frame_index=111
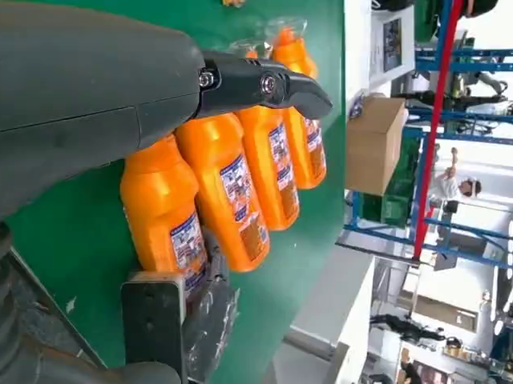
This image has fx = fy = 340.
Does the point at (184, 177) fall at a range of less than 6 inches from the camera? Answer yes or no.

No

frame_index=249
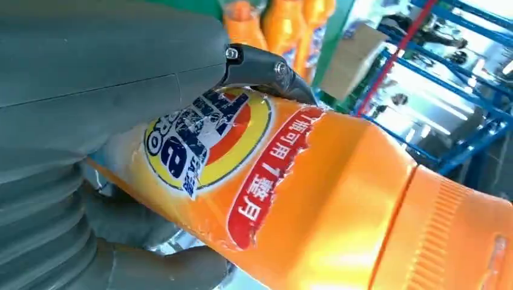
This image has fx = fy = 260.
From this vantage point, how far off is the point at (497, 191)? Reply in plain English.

Approximately 149.0 inches.

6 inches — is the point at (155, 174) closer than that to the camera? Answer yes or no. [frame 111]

No

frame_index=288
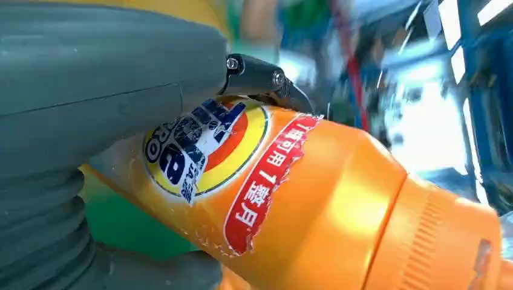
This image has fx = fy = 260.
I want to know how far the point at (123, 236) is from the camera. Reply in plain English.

It's about 12.4 inches away.

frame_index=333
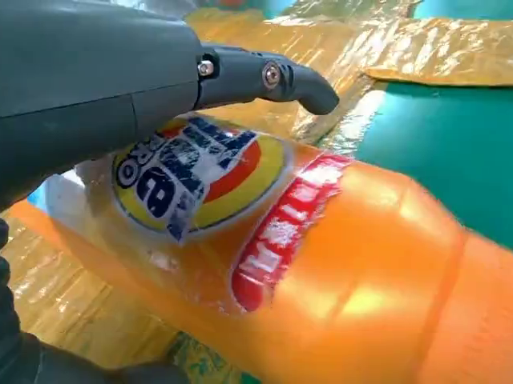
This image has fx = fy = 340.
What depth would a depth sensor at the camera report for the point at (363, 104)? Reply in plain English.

The point at (363, 104) sits about 10.4 inches away.

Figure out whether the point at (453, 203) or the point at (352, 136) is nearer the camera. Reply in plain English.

That would be the point at (453, 203).

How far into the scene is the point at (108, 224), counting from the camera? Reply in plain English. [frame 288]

That's 12.0 inches.

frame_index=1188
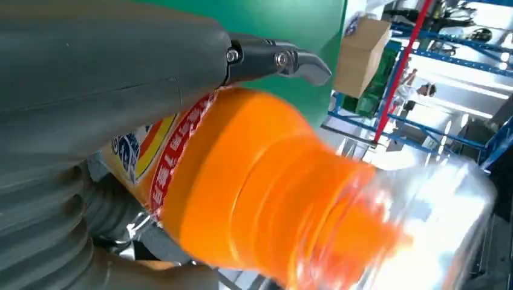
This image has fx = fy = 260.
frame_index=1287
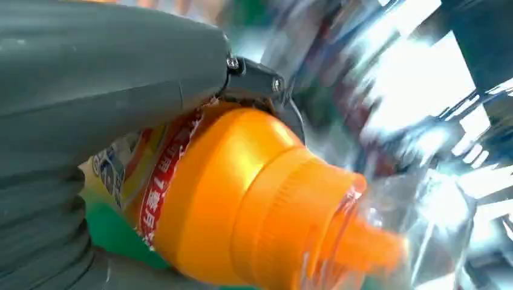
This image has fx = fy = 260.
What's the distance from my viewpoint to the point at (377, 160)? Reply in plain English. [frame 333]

Estimated at 8.7 inches.

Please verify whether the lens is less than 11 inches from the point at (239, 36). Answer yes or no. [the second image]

No

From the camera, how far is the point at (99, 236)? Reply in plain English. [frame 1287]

Depth: 11.9 inches.

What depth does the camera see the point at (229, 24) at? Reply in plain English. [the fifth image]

Looks like 16.6 inches.

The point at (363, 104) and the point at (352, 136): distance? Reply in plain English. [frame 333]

Best guess: 1.6 inches.

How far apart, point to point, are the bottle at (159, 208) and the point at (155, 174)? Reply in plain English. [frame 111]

roughly 1.3 inches

